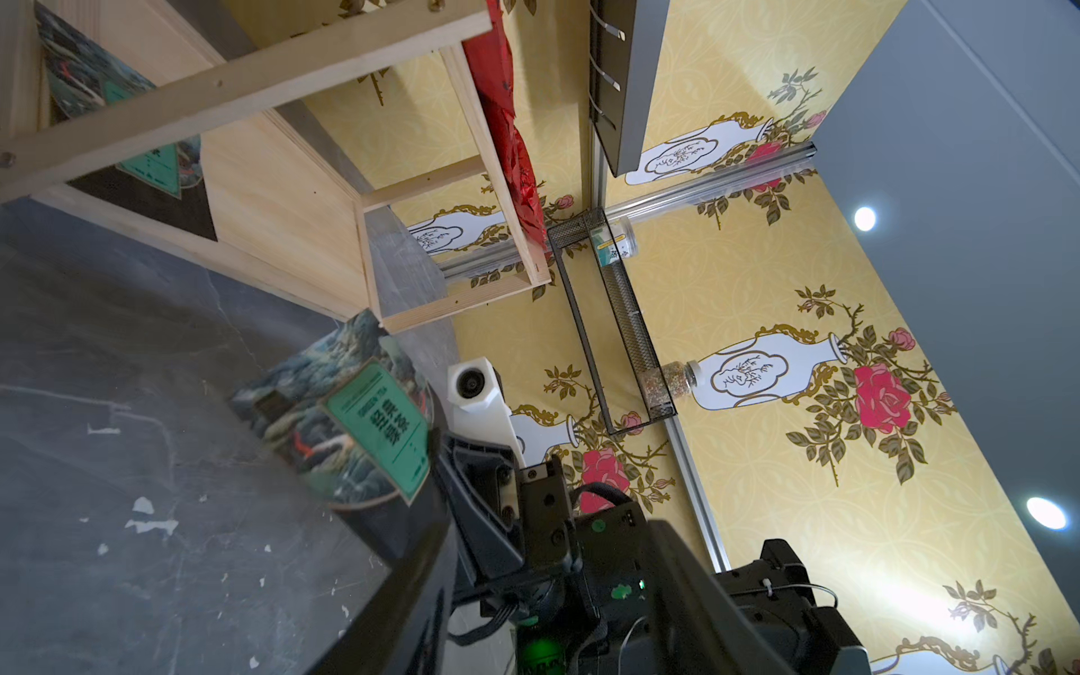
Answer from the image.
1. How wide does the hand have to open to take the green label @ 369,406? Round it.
1 in.
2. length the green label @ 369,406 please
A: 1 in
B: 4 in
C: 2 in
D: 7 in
C
